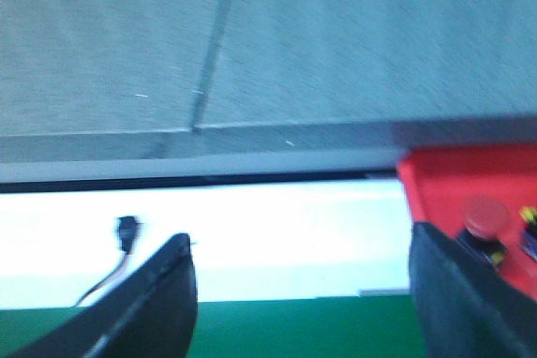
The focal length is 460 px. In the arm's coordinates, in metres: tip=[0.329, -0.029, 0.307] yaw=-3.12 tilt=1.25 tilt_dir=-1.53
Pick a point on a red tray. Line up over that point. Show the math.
Red tray: pixel (440, 178)
Spot straight below the gripper: below the image
Offset right in the image: about 0.136 m
Offset up in the image: about 0.292 m
Image right, in the arm's axes = (cos(yaw), sin(yaw)) = (cos(-3.12), sin(-3.12)) = (-1.000, -0.022)
Image up, in the arm's axes = (-sin(yaw), cos(yaw)) = (0.022, -1.000)
Move = offset right * image right + offset up * image up = 0.136 * (-1.000, -0.022) + 0.292 * (0.022, -1.000) = (-0.130, -0.295) m
New position = tip + move = (0.329, -0.029) + (-0.130, -0.295) = (0.199, -0.324) m
Distance to move = sqrt((-0.130)^2 + (-0.295)^2) = 0.322 m
Already lined up (within 0.02 m)? 0.322 >= 0.02, so no
